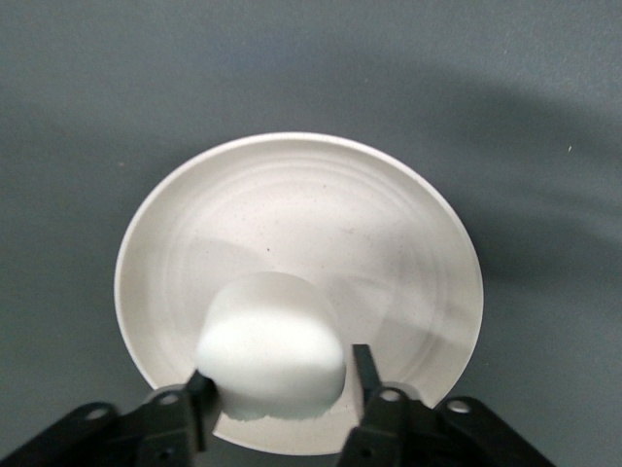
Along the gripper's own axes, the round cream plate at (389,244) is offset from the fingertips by 5.3 centimetres right, 5.4 centimetres up and 5.5 centimetres forward.
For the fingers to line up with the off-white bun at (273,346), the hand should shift 0.4 centimetres left.
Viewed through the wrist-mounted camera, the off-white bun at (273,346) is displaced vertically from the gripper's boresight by 2.7 centimetres up.
